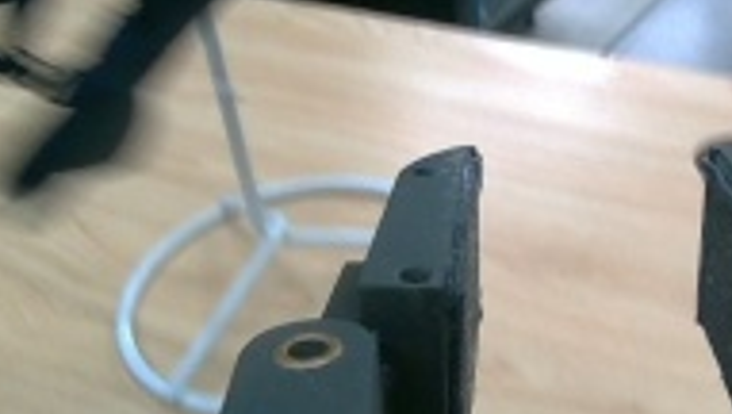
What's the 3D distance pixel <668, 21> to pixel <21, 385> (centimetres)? 203.3
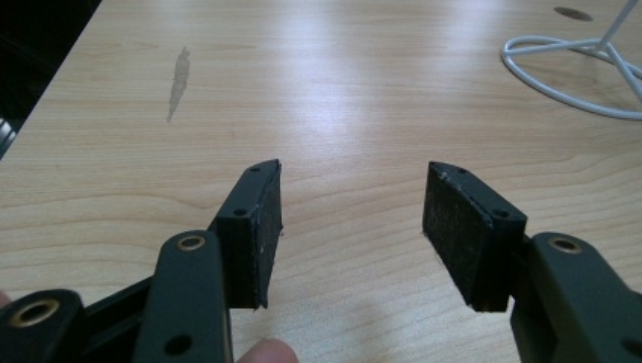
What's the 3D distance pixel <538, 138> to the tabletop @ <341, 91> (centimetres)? 13.4
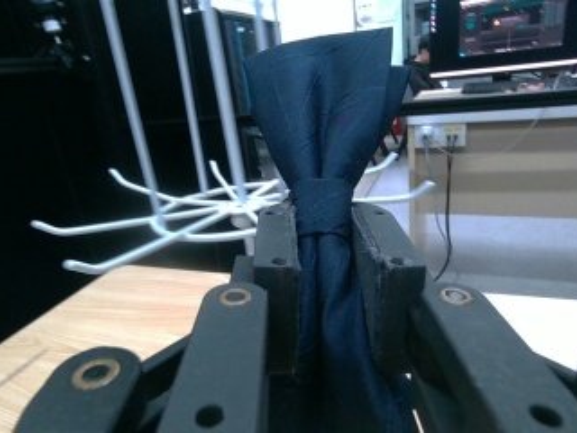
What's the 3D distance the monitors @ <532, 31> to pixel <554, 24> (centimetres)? 7.3
